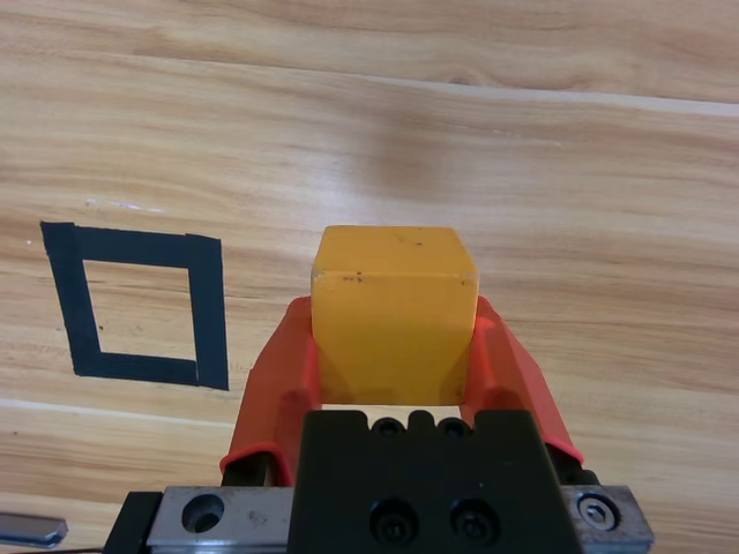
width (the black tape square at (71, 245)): 0.101m.
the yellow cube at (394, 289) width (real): 0.040m.
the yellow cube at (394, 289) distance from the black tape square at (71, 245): 0.228m.
